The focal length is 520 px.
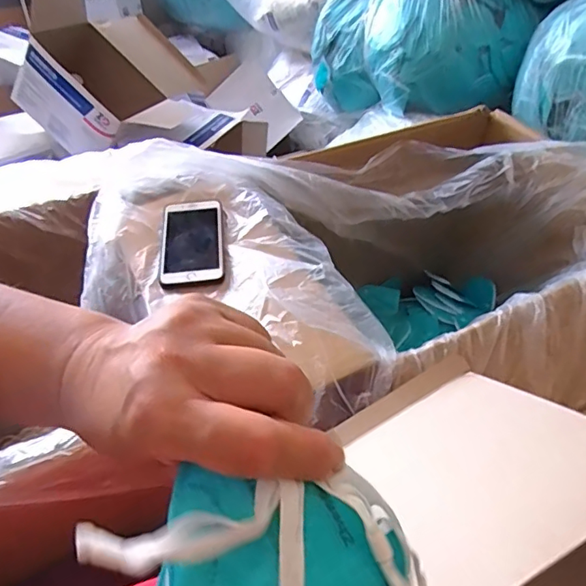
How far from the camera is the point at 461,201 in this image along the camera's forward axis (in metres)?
0.90

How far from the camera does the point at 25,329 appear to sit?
0.25 m

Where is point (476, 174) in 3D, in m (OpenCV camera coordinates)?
(0.315, -0.204, 0.895)

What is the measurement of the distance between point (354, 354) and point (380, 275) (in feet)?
2.27

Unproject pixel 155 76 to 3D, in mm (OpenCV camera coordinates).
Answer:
(-399, -629, 1510)

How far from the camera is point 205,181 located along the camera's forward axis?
76.4cm

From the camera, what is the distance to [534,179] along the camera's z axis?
35.36 inches

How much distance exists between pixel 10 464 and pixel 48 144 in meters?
1.04

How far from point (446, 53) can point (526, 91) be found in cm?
22.9

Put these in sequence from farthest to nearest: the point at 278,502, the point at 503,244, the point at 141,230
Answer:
the point at 503,244 > the point at 141,230 > the point at 278,502

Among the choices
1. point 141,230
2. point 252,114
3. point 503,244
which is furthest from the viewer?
point 252,114

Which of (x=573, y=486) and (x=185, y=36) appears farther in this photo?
(x=185, y=36)

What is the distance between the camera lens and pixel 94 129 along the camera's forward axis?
1.21m

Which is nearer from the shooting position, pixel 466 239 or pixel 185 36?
pixel 466 239

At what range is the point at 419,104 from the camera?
4.364ft

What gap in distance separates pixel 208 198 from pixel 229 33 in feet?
5.63

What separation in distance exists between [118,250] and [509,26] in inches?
44.80

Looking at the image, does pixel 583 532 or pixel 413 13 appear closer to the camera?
pixel 583 532

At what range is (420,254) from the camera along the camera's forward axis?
117.9cm

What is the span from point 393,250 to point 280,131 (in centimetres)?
72.9

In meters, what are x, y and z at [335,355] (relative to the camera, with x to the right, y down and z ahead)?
(0.044, 0.064, 0.534)

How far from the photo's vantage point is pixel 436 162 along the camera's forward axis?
953 mm

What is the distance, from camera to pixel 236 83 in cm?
164.7
